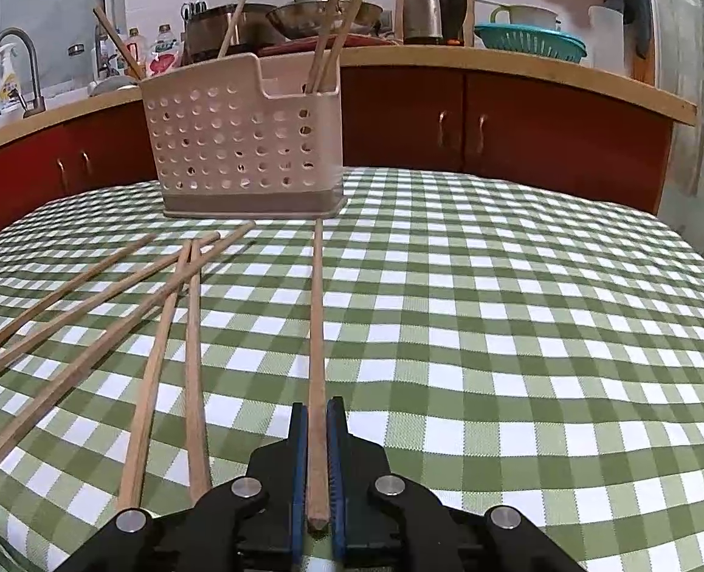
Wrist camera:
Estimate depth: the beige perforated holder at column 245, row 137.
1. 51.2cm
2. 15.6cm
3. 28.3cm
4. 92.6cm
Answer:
3
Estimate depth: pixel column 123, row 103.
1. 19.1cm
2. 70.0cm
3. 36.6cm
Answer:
2
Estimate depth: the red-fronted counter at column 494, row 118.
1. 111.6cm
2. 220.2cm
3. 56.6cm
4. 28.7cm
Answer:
3
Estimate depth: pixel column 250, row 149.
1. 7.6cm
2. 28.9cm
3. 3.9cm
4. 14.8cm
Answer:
2
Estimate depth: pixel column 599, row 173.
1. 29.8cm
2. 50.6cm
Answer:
2
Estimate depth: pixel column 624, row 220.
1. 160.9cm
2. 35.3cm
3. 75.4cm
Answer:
2
